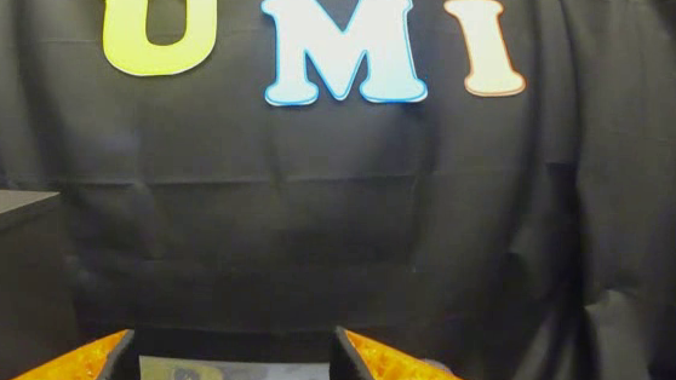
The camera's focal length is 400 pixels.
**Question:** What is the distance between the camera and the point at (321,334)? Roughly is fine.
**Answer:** 870mm

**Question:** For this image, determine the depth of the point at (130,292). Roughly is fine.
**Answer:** 798mm

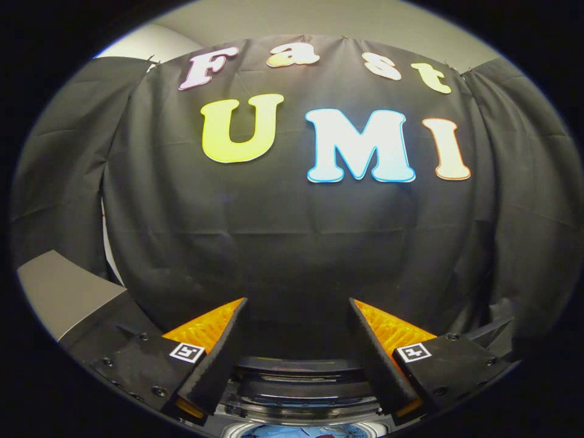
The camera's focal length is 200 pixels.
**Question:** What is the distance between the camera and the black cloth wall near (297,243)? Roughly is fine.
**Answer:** 641mm

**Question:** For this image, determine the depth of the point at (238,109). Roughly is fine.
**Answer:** 624mm

